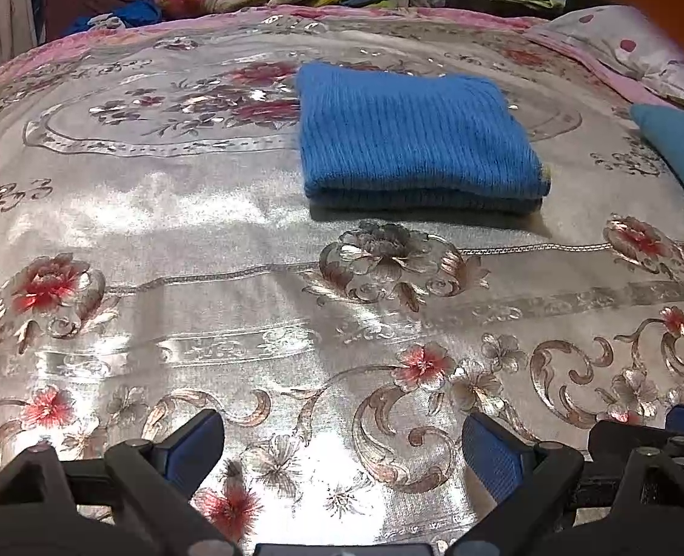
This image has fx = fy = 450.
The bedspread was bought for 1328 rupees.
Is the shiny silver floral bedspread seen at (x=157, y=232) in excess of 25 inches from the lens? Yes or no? no
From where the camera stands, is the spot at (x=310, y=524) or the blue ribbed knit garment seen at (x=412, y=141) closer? the spot at (x=310, y=524)
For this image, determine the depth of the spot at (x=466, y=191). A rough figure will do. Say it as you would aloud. twelve inches
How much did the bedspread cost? The bedspread cost 1328 rupees.
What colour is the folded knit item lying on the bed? Blue
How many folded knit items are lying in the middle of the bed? One
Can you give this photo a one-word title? Laundry
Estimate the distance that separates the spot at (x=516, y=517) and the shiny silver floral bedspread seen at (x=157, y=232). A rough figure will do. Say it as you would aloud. ten inches
